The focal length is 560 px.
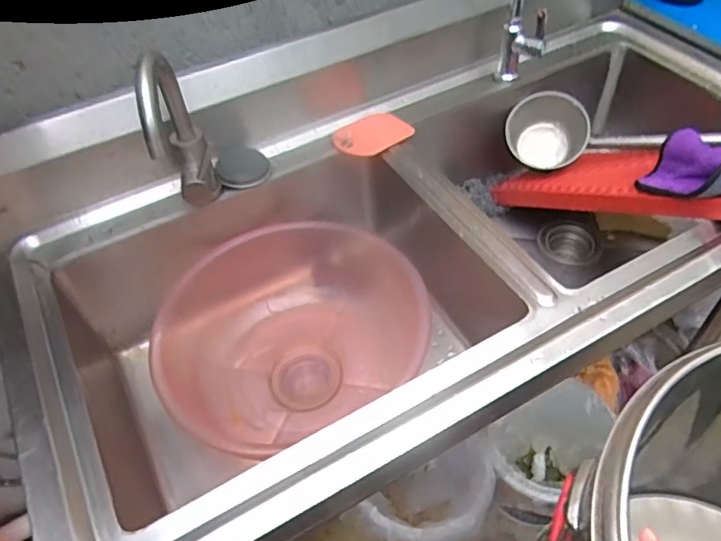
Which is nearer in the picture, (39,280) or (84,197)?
(39,280)

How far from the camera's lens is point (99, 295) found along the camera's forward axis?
2.805ft

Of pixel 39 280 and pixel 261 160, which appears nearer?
pixel 39 280

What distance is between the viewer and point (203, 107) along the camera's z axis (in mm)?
811

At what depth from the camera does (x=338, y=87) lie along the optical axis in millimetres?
991

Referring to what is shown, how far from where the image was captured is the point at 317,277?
997 mm

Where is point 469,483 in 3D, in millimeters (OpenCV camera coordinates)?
(203, 395, 1018)

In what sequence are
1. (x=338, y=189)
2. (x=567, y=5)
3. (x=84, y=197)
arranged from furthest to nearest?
(x=567, y=5)
(x=338, y=189)
(x=84, y=197)

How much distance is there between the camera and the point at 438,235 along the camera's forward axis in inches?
32.18

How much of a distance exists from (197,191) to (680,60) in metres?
0.851

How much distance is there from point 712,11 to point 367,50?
642 millimetres

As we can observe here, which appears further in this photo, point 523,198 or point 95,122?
point 523,198

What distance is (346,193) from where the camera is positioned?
98.5cm

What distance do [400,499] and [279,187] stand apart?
697 millimetres

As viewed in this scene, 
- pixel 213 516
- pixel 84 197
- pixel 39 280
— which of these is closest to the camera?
pixel 213 516

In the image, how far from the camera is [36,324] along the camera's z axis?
706 millimetres

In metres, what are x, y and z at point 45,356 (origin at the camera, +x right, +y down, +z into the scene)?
(-0.370, 0.102, 0.672)

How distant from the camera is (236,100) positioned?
0.882 meters

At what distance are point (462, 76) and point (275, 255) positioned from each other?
0.450 meters

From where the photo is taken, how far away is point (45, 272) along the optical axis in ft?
2.518

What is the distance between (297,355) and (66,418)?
1.227 feet

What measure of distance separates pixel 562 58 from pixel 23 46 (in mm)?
861

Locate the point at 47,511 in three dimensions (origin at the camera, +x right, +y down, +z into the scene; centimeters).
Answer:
(-30.1, 23.3, 54.3)
